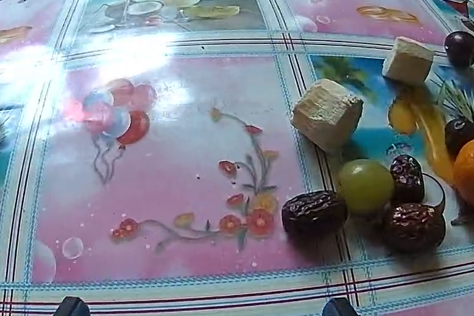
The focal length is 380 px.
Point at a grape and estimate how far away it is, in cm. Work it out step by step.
Pixel: (364, 186)
Opposite edges: (364, 158), (368, 219)
Span in the image = sqrt((368 - 364)^2 + (219 - 158)^2) = 61 px
Actual span: about 2.6 cm
Distance from the camera = focal length * actual span / span in the image = 380 * 2.6 / 61 = 16.2 cm
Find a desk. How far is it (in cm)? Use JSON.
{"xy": [150, 132], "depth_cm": 18.3}
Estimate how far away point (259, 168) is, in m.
0.17
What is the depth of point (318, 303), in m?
0.14
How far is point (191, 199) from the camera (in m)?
0.17
